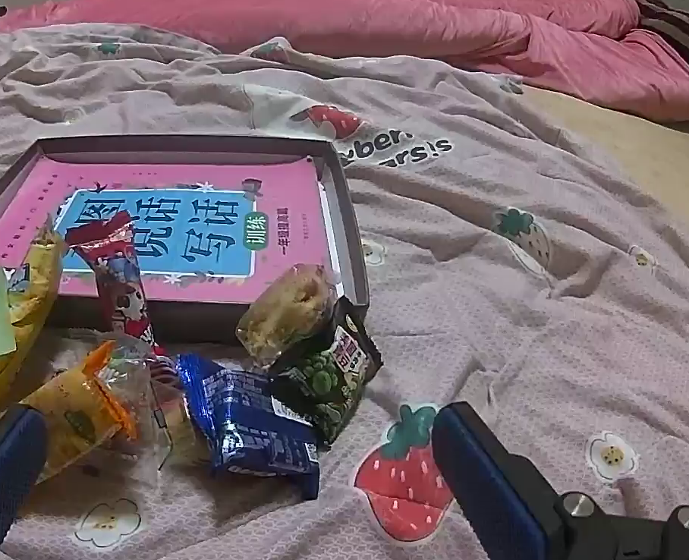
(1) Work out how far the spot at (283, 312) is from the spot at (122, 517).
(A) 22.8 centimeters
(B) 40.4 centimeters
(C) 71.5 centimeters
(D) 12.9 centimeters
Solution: (D) 12.9 centimeters
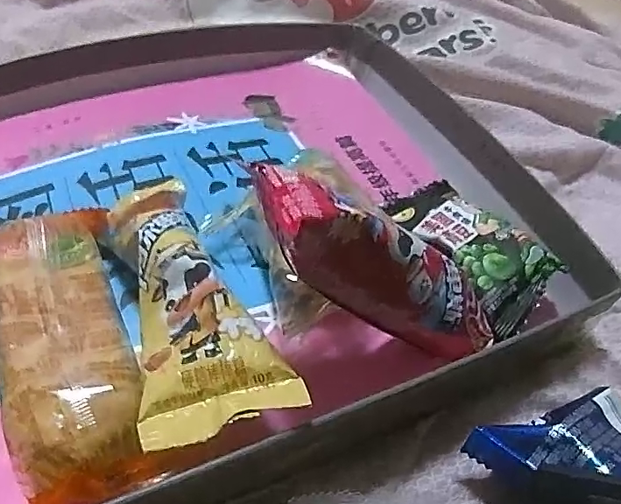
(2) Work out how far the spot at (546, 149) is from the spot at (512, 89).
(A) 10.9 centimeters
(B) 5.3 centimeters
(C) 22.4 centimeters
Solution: (B) 5.3 centimeters
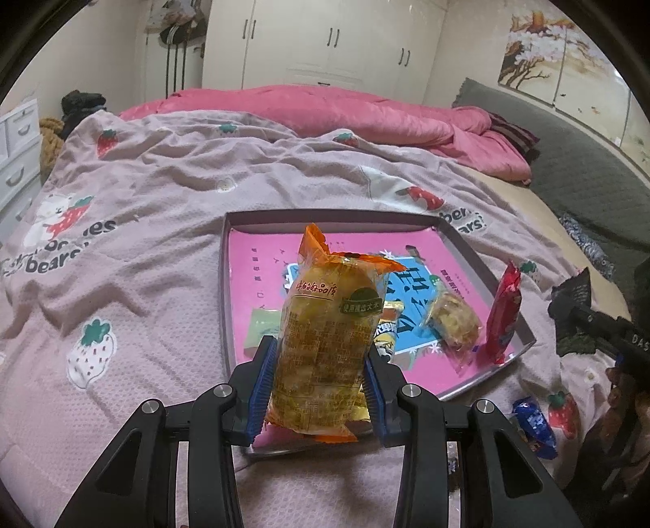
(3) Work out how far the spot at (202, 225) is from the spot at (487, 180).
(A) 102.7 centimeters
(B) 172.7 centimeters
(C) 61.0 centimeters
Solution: (A) 102.7 centimeters
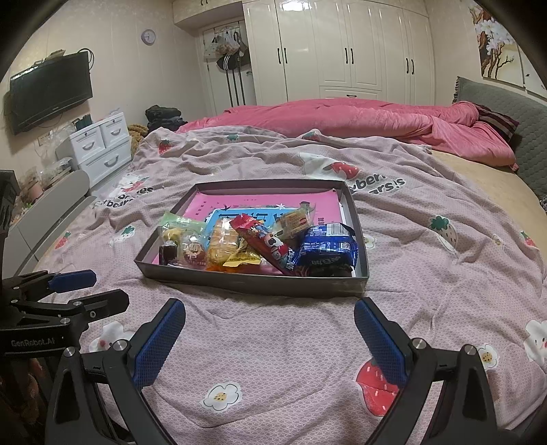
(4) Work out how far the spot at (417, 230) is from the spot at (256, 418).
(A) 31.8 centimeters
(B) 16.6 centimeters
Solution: (A) 31.8 centimeters
